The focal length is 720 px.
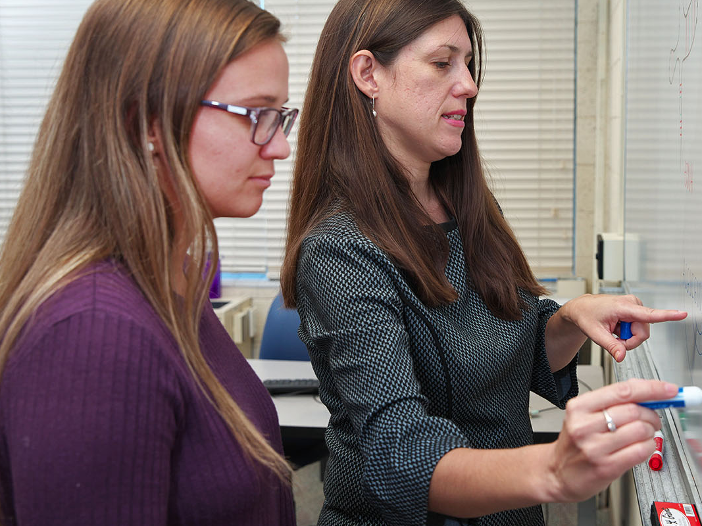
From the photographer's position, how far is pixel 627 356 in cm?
189

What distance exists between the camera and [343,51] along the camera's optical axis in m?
1.18

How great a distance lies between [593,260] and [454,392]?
8.84 feet

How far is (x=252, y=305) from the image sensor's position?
387cm

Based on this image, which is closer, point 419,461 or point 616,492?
point 419,461

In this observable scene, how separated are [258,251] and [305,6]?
1.29 metres

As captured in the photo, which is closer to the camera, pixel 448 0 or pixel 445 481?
pixel 445 481

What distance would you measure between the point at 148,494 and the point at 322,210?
0.55m

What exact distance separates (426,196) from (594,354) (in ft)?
7.29

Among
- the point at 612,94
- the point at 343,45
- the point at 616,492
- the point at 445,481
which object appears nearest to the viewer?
the point at 445,481

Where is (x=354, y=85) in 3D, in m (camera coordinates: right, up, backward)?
(0.01, 0.29, -1.17)

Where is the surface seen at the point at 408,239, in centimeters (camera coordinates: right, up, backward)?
(9, 4, -110)

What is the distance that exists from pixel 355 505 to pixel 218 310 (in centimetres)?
250

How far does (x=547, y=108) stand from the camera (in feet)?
11.5

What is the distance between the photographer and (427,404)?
0.97 meters

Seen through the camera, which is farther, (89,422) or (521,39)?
(521,39)

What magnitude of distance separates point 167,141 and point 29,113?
353 centimetres

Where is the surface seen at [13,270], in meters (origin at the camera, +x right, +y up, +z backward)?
(-0.35, -0.01, -0.78)

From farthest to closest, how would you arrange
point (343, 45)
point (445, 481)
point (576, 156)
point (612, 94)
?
point (576, 156) > point (612, 94) > point (343, 45) > point (445, 481)

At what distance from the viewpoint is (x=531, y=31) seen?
3.48 metres

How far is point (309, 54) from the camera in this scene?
3.66 m

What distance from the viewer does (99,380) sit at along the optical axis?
0.68m

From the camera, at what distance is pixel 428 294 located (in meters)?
1.07
